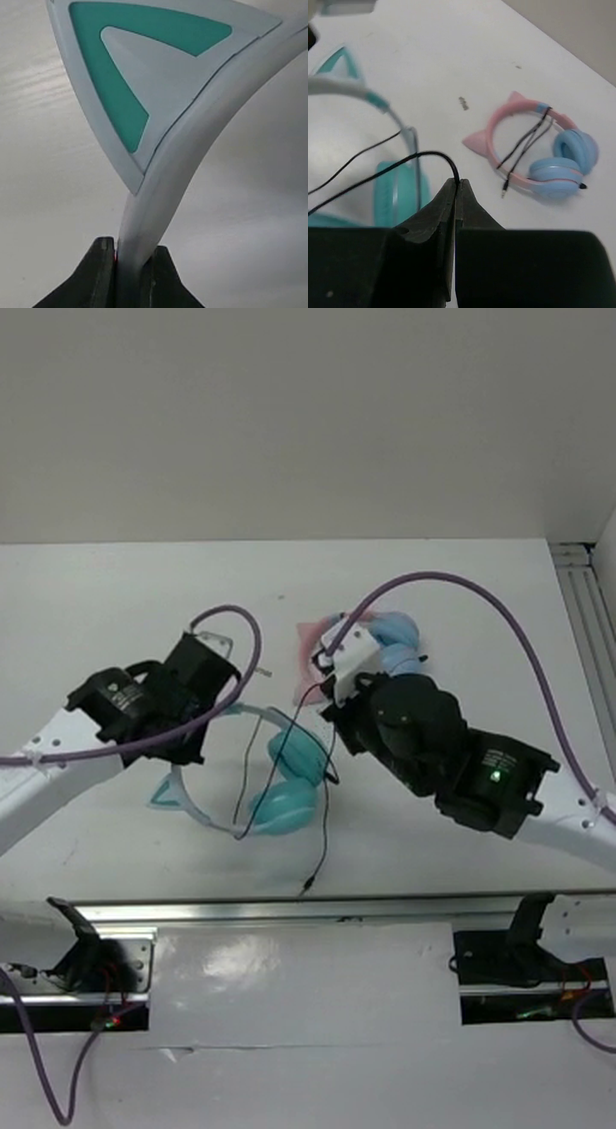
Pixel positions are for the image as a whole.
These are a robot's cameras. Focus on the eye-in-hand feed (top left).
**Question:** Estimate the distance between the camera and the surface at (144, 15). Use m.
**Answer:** 0.111

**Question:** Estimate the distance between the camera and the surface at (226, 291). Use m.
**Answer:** 0.318

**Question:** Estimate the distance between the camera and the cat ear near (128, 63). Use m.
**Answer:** 0.113

